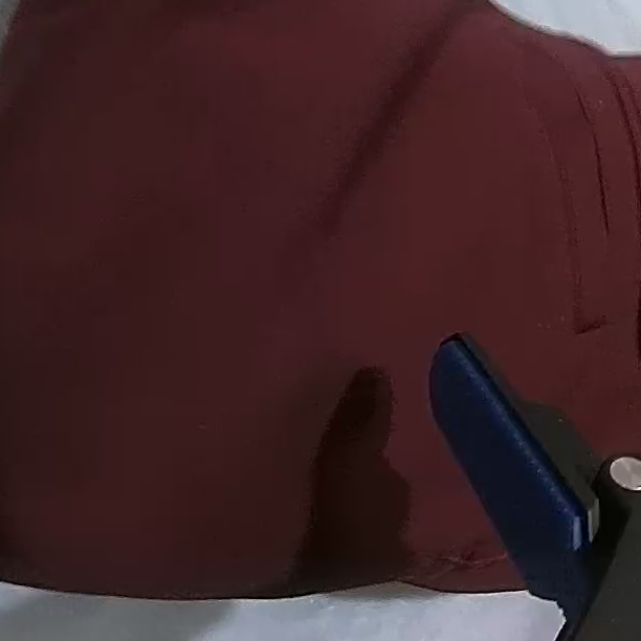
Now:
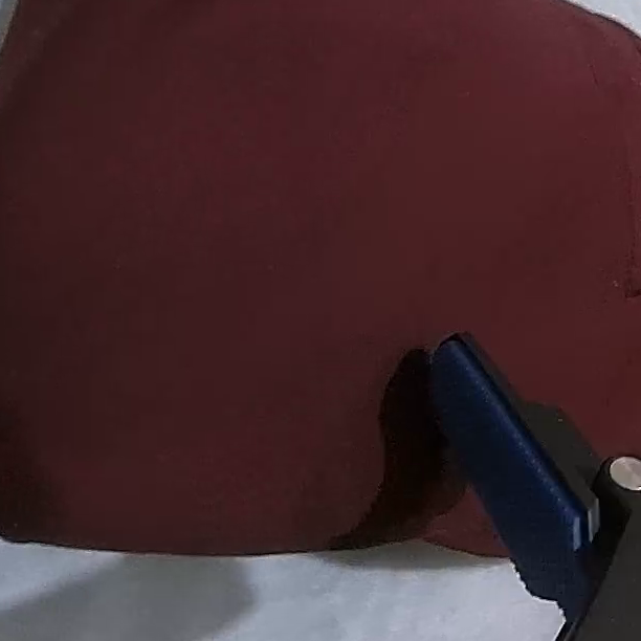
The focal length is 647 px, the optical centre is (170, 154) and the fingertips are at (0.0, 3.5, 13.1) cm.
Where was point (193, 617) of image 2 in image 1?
[182, 635]
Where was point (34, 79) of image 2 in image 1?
[24, 124]
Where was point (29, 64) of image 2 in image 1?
[13, 102]
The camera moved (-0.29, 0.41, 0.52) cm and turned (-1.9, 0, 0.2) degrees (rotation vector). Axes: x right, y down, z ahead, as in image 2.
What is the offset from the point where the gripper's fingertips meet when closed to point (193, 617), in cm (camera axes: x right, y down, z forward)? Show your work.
Same point in image 1: (182, 635)
Lens distortion: too large to triangulate
Estimated depth ≈ 13.7 cm
Right of the camera ≈ 0.6 cm
Down from the camera ≈ 12.1 cm
Offset = (right, down, depth) - fingertips = (0.6, 12.1, 13.7) - (0.0, 3.5, 13.1) = (0.6, 8.6, 0.6) cm
Between the fingers? no
